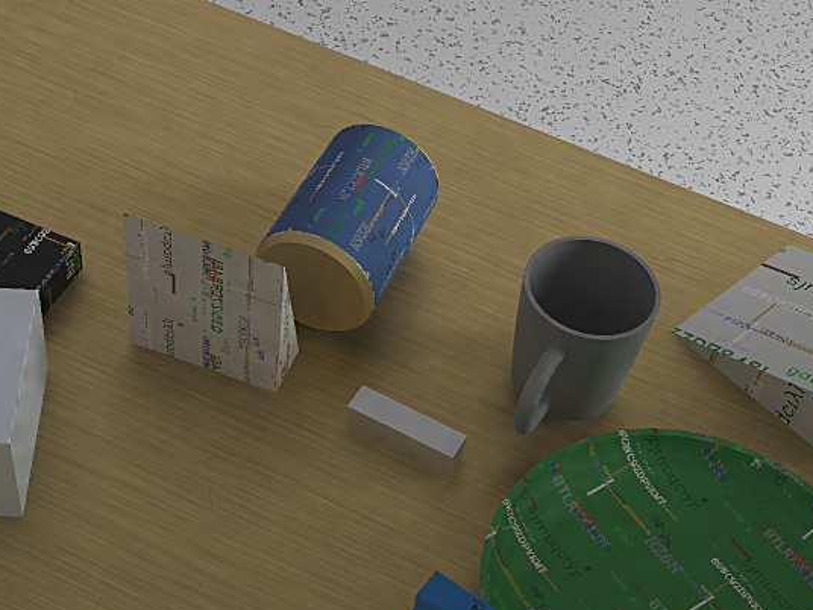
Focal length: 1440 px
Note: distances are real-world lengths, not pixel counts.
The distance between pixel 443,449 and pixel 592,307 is 133 mm.
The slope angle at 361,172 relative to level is 1°.
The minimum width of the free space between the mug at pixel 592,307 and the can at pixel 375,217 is 76 mm.
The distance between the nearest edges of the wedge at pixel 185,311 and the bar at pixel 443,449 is 44 mm.
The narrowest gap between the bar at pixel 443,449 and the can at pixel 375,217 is 41 mm.
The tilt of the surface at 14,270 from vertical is 90°.
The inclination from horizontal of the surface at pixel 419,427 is 0°.
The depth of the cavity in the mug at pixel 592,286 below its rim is 78 mm.
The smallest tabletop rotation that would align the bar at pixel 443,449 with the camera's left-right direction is 28°.
